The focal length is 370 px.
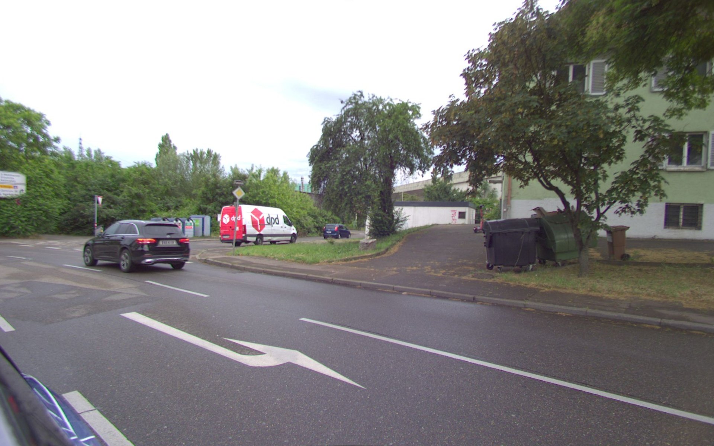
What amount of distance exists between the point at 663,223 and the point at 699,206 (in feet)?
9.94

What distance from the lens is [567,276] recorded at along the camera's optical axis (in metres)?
9.08

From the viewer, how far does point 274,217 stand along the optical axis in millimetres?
25744

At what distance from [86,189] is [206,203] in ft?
45.5

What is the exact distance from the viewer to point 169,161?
43934 millimetres

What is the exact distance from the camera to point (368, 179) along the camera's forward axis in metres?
16.4

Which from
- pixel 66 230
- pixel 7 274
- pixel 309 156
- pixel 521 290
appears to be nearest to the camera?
pixel 521 290

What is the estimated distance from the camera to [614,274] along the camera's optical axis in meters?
8.93

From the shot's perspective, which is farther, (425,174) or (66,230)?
(66,230)

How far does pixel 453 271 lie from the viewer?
10.8 metres

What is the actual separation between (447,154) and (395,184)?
10241mm

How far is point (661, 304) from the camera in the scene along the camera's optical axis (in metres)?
6.68

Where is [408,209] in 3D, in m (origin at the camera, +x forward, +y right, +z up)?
(33.72, 5.20, 1.05)

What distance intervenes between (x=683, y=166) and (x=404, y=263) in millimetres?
11140

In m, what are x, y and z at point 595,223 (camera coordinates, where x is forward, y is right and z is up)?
(8.68, 5.71, -0.04)

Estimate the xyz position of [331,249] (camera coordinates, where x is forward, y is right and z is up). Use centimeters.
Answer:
(1562, -84, -115)

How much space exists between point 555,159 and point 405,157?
26.5ft

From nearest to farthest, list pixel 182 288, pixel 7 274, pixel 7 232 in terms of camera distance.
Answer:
pixel 182 288 < pixel 7 274 < pixel 7 232

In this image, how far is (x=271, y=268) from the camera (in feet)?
40.3

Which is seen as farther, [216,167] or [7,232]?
[216,167]

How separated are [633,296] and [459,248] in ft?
22.7

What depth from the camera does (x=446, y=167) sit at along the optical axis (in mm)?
8660
